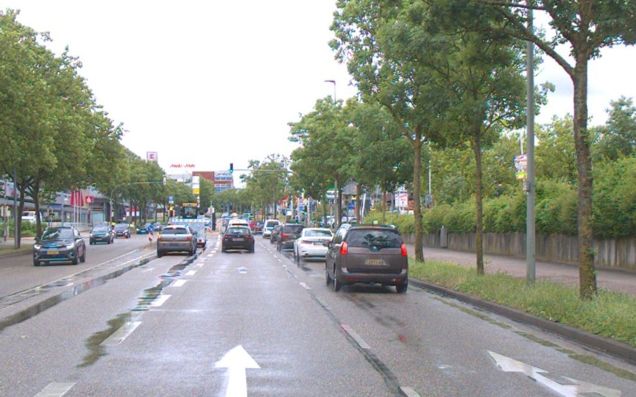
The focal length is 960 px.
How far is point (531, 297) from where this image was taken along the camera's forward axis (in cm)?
1810

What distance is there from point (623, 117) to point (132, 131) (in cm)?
3949

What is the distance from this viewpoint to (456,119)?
922 inches

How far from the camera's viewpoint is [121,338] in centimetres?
1300

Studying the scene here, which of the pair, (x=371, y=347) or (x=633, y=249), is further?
(x=633, y=249)

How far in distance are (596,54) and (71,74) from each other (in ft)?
136

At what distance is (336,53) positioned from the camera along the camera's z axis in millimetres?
33116

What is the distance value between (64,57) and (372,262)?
3581 centimetres

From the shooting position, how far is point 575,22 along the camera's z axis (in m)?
16.1

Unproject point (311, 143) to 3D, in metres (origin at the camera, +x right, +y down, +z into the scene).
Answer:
(-0.37, -2.72, 50.19)

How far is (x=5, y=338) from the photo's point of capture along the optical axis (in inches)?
507

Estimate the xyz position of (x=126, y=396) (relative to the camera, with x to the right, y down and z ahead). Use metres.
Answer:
(-1.75, 1.73, 8.71)

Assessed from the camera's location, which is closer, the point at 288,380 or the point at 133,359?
the point at 288,380

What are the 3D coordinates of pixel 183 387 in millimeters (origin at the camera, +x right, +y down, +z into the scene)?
(-1300, 1739, 9223)

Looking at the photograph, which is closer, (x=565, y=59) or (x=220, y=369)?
(x=220, y=369)

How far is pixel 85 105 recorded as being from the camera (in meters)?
63.8

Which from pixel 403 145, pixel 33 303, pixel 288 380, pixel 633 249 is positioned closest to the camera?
pixel 288 380

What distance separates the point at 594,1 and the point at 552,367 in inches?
296

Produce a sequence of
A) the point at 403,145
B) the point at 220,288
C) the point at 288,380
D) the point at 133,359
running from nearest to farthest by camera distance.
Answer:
the point at 288,380
the point at 133,359
the point at 220,288
the point at 403,145

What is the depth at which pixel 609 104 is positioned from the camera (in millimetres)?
32765

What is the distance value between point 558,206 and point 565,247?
146 centimetres

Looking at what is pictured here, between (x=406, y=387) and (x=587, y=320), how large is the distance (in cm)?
590

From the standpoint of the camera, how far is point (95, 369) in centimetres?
1024
